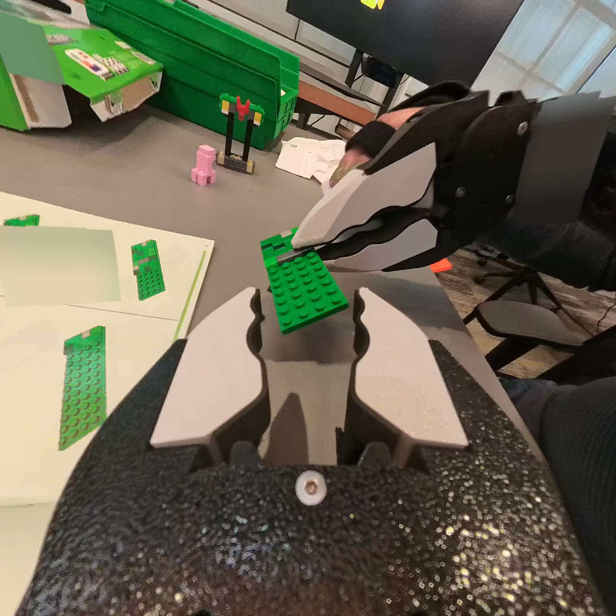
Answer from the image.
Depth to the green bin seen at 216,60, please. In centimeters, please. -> The green bin seen at 216,60 sits about 38 centimeters away.
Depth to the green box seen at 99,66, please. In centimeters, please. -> The green box seen at 99,66 sits about 28 centimeters away.
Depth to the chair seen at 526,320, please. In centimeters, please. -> The chair seen at 526,320 sits about 48 centimeters away.
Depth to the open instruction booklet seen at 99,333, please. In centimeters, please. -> The open instruction booklet seen at 99,333 sits about 16 centimeters away.
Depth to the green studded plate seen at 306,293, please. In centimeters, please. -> The green studded plate seen at 306,293 sits about 13 centimeters away.
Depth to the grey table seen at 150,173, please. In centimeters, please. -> The grey table seen at 150,173 sits about 30 centimeters away.
